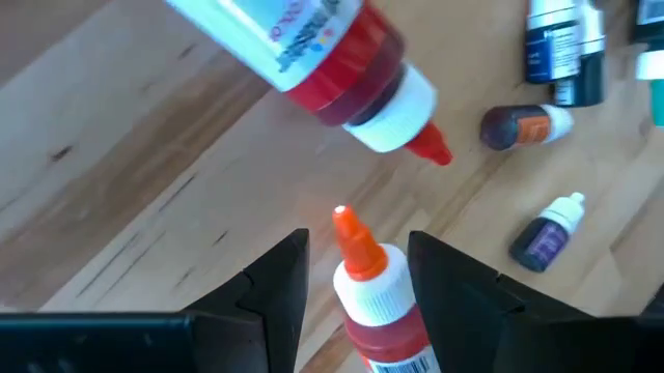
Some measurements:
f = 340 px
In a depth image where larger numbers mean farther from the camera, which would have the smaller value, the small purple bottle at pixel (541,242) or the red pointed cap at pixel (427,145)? the red pointed cap
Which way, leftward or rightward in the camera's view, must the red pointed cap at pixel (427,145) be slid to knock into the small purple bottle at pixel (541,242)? rightward
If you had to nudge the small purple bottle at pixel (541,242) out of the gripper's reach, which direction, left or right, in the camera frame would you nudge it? right
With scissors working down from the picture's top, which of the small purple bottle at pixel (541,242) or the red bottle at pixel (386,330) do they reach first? the small purple bottle
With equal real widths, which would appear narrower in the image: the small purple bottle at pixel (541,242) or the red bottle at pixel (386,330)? the small purple bottle
